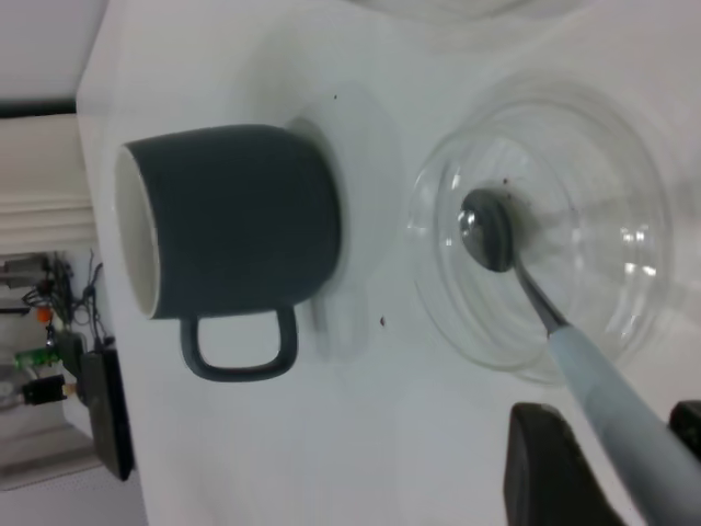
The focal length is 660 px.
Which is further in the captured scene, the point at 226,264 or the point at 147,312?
the point at 147,312

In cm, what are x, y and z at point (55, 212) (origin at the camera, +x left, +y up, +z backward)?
(36.6, 7.2, -85.1)

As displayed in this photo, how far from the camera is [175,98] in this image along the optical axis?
497 millimetres

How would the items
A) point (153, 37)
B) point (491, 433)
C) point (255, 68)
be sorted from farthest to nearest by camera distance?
1. point (153, 37)
2. point (255, 68)
3. point (491, 433)

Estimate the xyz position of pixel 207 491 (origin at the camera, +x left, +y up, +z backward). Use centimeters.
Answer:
(12.0, -19.5, -58.8)

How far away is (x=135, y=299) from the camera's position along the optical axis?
31.8cm

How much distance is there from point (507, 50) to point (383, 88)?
0.224ft

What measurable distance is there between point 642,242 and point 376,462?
7.17 inches

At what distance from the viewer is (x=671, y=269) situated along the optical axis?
17.0 cm

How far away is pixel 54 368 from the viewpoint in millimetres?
2270

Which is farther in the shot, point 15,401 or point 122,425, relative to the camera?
point 15,401

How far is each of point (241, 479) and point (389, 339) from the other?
0.26 m

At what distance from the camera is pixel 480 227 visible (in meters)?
0.22

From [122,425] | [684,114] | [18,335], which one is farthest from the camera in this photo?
[18,335]

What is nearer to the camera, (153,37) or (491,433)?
(491,433)

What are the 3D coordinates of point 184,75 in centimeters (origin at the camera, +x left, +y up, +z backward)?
(11.3, 13.7, -47.2)

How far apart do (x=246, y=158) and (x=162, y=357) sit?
0.41m

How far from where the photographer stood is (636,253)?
178 mm

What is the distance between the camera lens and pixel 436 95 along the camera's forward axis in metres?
0.24

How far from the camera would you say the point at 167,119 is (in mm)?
525

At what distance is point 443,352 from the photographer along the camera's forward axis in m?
0.26

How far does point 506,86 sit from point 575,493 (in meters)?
0.15
